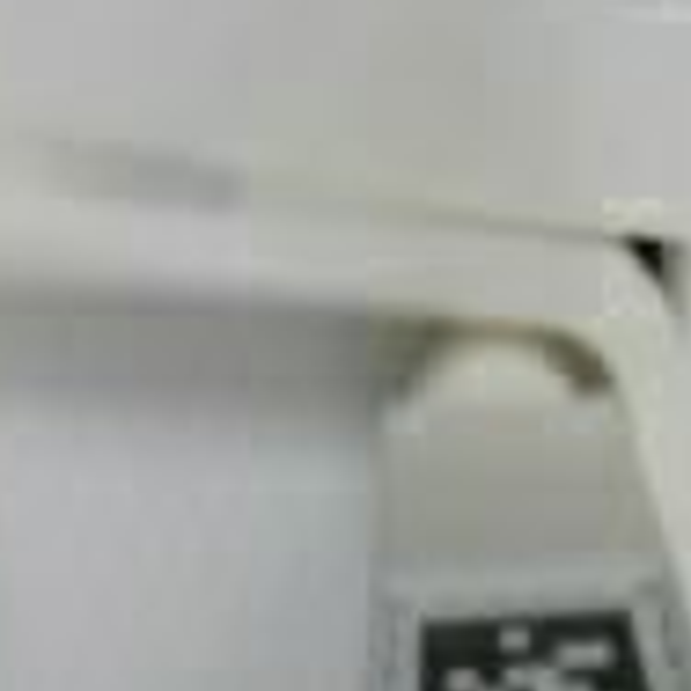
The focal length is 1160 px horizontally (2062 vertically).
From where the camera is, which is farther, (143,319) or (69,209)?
(143,319)

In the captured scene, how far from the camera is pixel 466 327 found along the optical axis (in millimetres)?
164

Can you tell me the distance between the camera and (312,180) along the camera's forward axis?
0.15m

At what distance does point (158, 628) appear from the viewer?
0.19 m

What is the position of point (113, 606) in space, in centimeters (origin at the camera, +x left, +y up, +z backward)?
(3.6, -2.3, -18.9)

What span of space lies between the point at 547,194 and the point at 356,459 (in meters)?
0.05

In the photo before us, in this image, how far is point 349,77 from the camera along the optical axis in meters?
0.15

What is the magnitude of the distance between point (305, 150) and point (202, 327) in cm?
3.6

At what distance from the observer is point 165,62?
156mm

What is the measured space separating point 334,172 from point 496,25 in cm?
2.4

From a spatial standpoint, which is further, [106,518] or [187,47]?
[106,518]

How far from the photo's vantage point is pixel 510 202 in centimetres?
15.2

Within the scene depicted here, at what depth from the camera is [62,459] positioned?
0.19 metres

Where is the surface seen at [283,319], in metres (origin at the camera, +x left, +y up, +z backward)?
(0.010, 0.002, -0.183)

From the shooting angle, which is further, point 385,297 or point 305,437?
point 305,437

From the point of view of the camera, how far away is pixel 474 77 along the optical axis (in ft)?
0.50

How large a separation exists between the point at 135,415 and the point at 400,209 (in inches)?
2.11

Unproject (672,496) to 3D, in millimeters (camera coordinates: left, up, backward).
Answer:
(-44, -12, -153)

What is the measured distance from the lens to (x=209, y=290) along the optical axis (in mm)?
184

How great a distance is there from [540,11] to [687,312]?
1.19 inches
